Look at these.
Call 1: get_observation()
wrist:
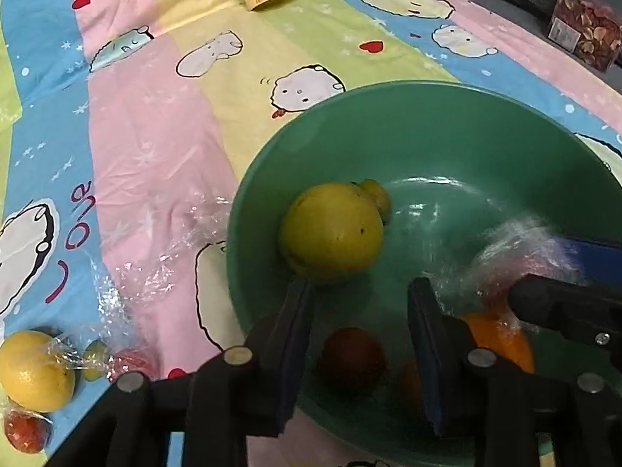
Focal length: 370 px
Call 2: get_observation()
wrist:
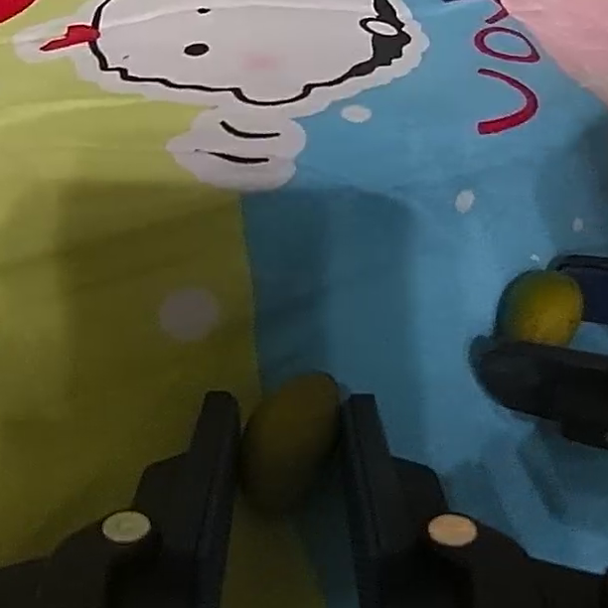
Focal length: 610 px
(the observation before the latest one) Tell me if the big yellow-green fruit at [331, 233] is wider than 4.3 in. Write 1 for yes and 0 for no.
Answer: 0
